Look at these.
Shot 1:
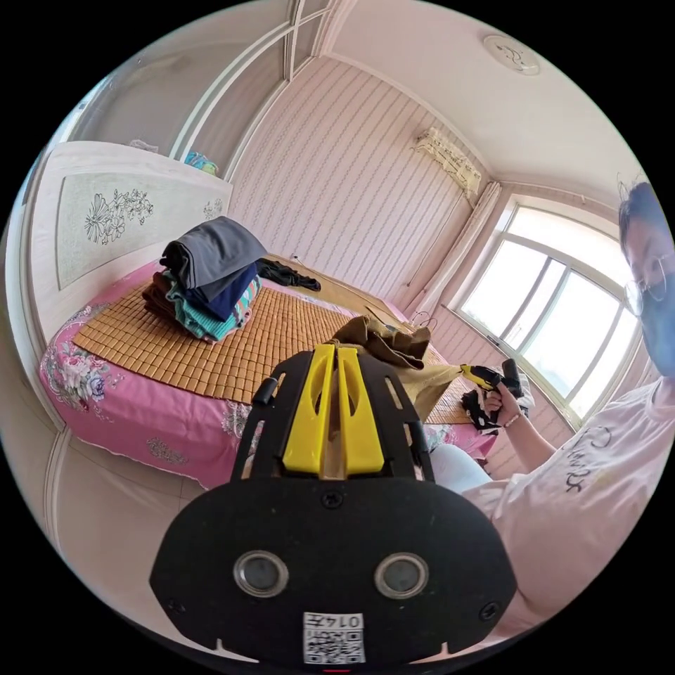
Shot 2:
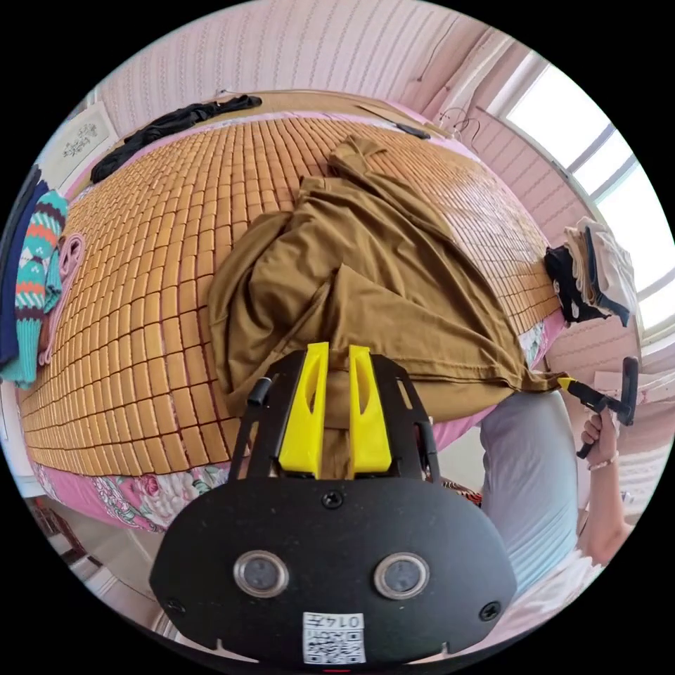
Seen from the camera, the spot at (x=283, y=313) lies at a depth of 0.2 meters.
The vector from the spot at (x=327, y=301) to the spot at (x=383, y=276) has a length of 0.1 meters.
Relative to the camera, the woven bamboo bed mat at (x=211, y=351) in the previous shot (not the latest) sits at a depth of 0.5 meters.
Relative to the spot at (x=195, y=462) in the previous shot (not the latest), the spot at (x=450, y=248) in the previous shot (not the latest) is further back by 2.0 meters.
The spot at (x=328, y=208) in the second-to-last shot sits 1.8 meters from the camera.
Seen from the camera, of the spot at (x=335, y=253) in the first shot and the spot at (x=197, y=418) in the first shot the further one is the spot at (x=335, y=253) in the first shot.
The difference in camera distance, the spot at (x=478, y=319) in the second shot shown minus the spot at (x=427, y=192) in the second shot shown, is -0.1 meters.
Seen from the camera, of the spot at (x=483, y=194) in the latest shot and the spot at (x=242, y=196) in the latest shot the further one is the spot at (x=483, y=194) in the latest shot.
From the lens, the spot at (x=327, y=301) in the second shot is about 0.2 meters away.
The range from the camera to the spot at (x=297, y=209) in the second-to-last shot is 1.7 meters.
